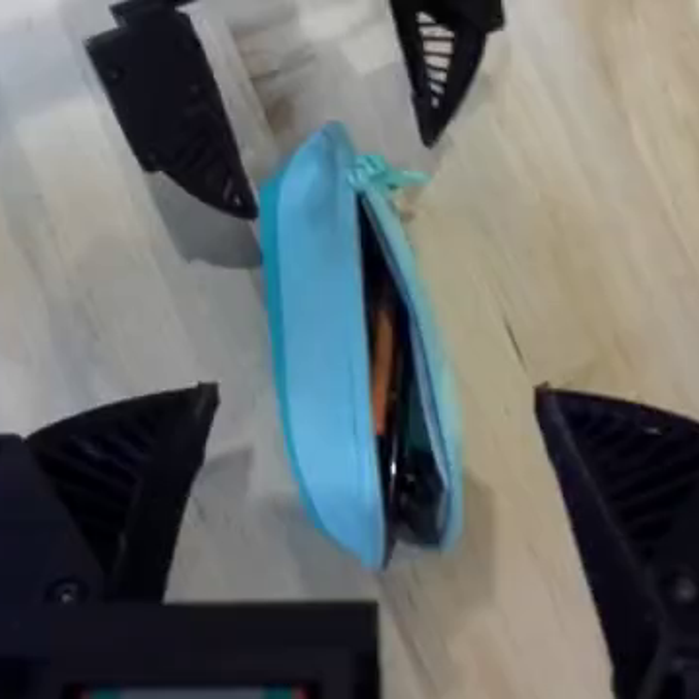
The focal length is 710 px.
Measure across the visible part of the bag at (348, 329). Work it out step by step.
Real size ≈ 22.2 cm
Endpoints: (302, 144), (401, 540)
Size in the image = √((401 - 302)² + (540 - 144)²) = 408 px
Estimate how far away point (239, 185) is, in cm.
32.4
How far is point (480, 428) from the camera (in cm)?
43.0
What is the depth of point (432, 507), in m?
0.364
